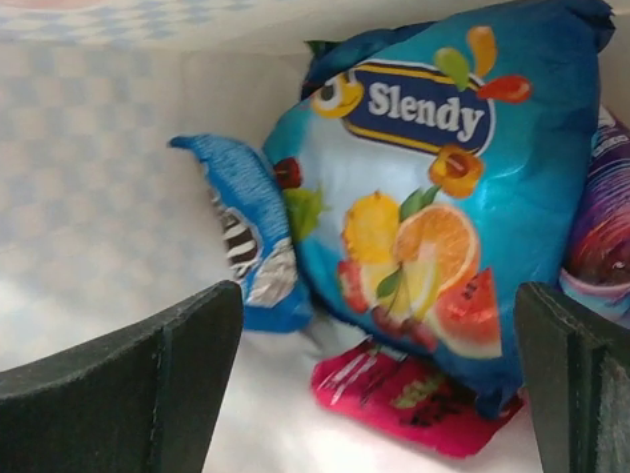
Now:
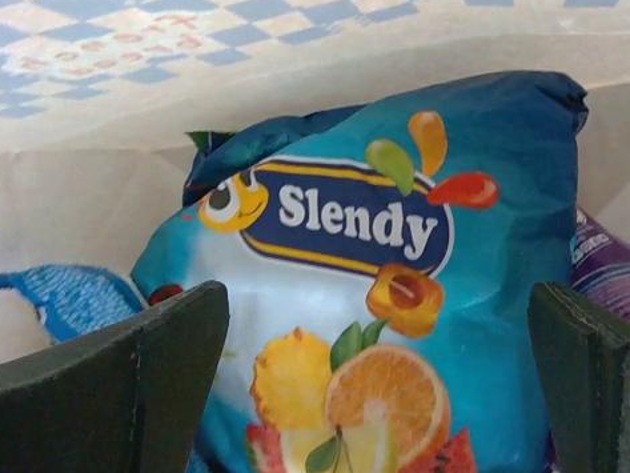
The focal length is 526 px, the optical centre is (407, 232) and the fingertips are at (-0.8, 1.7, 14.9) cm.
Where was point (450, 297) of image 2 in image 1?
[488, 170]
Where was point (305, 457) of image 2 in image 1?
[377, 285]
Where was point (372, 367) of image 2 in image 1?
[427, 219]
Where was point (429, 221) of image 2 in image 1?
[478, 112]
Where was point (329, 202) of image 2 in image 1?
[406, 96]
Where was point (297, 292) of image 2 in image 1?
[379, 164]
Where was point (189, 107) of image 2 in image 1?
[312, 18]
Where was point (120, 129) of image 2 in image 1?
[262, 34]
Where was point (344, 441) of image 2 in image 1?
[404, 272]
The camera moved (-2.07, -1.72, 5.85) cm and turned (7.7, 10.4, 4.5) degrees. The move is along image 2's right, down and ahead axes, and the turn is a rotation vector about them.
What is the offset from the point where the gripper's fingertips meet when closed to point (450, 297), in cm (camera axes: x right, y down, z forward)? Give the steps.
Same point in image 1: (488, 170)
Lens distortion: small
Corrected for the turn = (488, 170) rotated by (-7.7, -10.4, -4.5) degrees = (389, 239)
Shift in x = 389 - 450 = -61 px
Pixels from centre = 389 - 407 = -18 px
Depth = (focal length × move right - pixels from centre × move ahead) / shift = (526 × (-2.07) - (-18) × 5.85) / (-61) = (-1088.82 - (-105.3)) / (-61) = -983.52 / (-61) = 16.1 cm
Right of the camera = (x - centre x) × depth / focal length = (450 - 407) × 16.1 / 526 = 1.3 cm
Down from the camera = (y - centre y) × depth / focal length = (297 - 232) × 16.1 / 526 = 2.0 cm
Offset = (right, down, depth) - fingertips = (1.3, 2.0, 16.1) - (-0.8, 1.7, 14.9) = (2.1, 0.3, 1.2) cm
Between the fingers? maybe
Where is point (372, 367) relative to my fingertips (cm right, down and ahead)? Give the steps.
Same point in image 1: (427, 219)
Lens distortion: small
Corrected for the turn = (427, 219) rotated by (-7.7, -10.4, -4.5) degrees = (333, 293)
Shift in y = 293 - 367 = -74 px
Pixels from centre = 293 - 232 = 61 px
Depth = (focal length × move down - pixels from centre × move ahead) / shift = (526 × (-1.72) - 61 × 5.85) / (-74) = (-904.72 - 356.85) / (-74) = -1261.57 / (-74) = 17.0 cm
Right of the camera = (x - centre x) × depth / focal length = (372 - 407) × 17.0 / 526 = -1.1 cm
Down from the camera = (y - centre y) × depth / focal length = (367 - 232) × 17.0 / 526 = 4.4 cm
Offset = (right, down, depth) - fingertips = (-1.1, 4.4, 17.0) - (-0.8, 1.7, 14.9) = (-0.3, 2.7, 2.1) cm
Between the fingers? no
